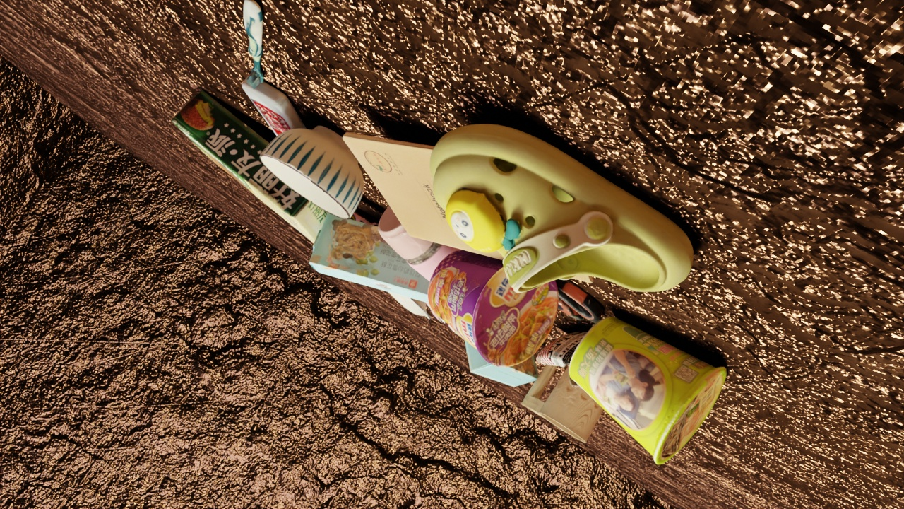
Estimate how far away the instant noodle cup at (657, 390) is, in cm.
65.0
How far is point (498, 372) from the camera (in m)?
1.008
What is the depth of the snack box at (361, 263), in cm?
88.2
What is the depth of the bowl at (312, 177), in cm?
71.1
